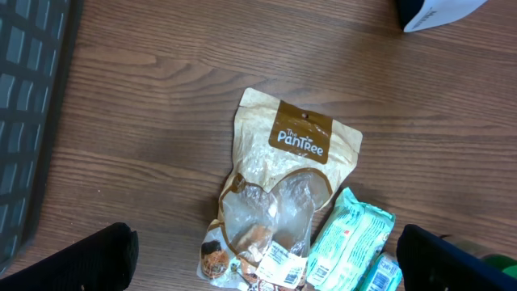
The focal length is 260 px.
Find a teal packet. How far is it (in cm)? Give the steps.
Location: (352, 237)
Edges: (320, 232), (371, 259)
Size in pixels = √((371 - 320)² + (259 - 232)²) = 58 px
Real size ≈ 6.8 cm
Depth = focal length × real size / size in pixels = 260 × 6.8 / 58 = 30.5 cm
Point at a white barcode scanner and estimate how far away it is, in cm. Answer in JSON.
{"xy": [424, 14], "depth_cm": 29.1}
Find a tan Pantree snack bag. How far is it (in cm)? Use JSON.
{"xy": [296, 148], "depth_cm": 28.5}
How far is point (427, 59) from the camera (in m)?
0.334
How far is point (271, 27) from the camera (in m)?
0.316
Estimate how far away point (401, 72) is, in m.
0.331
